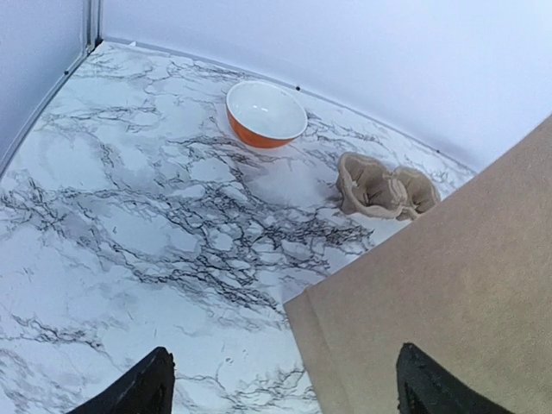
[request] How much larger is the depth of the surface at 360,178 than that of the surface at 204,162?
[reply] Around 0.074 m, I think.
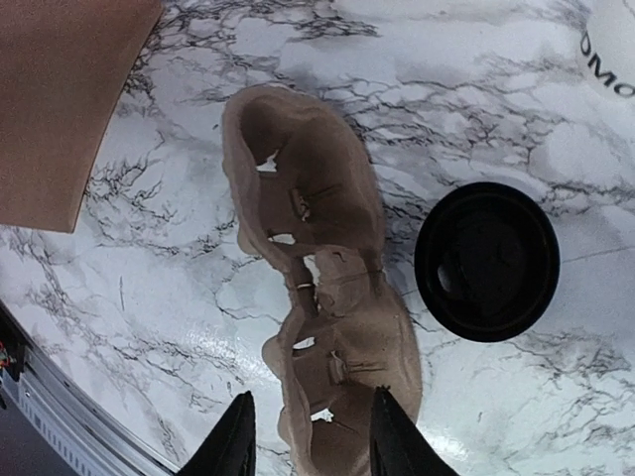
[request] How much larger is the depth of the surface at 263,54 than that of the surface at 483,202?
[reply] Around 0.066 m, I think.
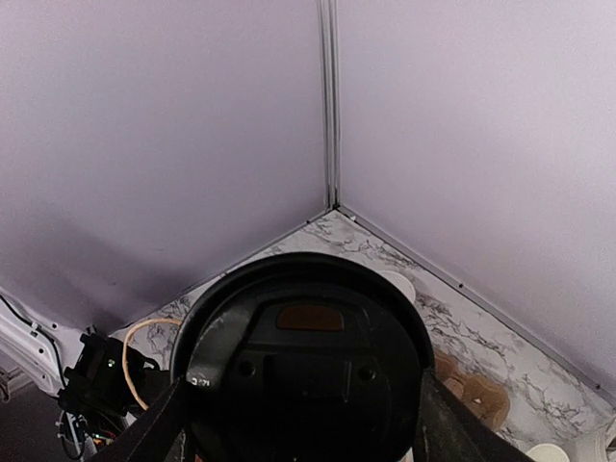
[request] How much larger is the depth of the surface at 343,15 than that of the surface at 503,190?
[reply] Around 0.104 m, I think.
